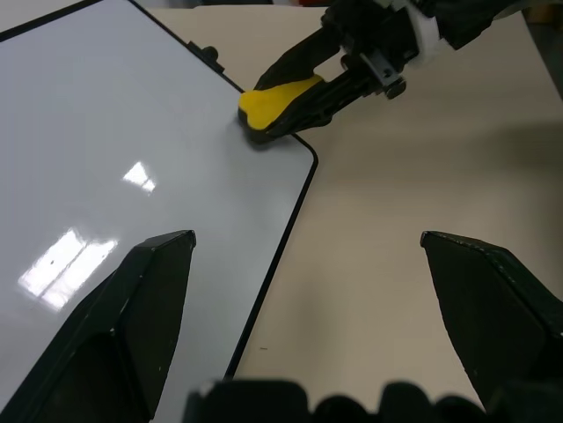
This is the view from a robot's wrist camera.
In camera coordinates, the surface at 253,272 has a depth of 21 cm.
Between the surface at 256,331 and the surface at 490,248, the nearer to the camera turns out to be the surface at 490,248.
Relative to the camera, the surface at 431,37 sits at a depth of 20 cm.
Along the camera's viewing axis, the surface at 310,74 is 24 cm out.
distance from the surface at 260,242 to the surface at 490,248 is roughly 15 cm
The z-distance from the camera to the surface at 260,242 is 22 cm.
